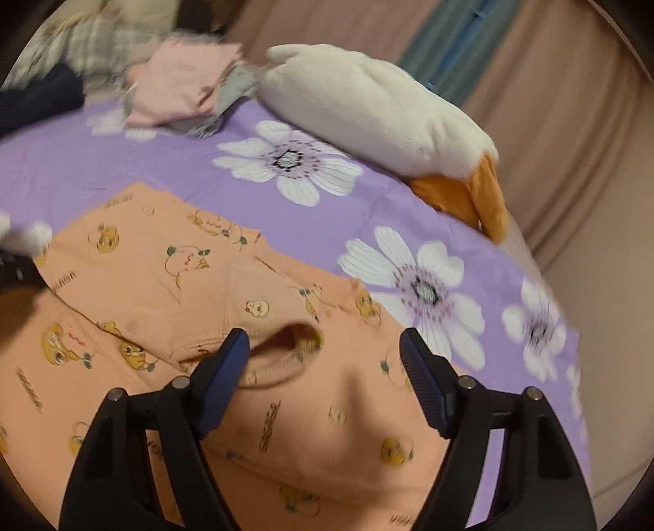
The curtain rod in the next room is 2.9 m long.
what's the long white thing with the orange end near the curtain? a plush toy
Looking from the camera, how much further away is pixel (229, 168) than pixel (205, 319)? 18.0 cm
Checking: how far is the spot at (286, 343) from my camera right now? 14.5 cm
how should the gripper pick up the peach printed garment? Pinch a raised fold of the fabric and lift slowly so it doesn't bunch up or drag.
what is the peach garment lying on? a purple floral bedsheet
What's farther from the viewpoint: pixel (266, 306) or pixel (211, 134)? Pixel (211, 134)
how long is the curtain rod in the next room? The curtain rod in the next room is 2.9 m long.
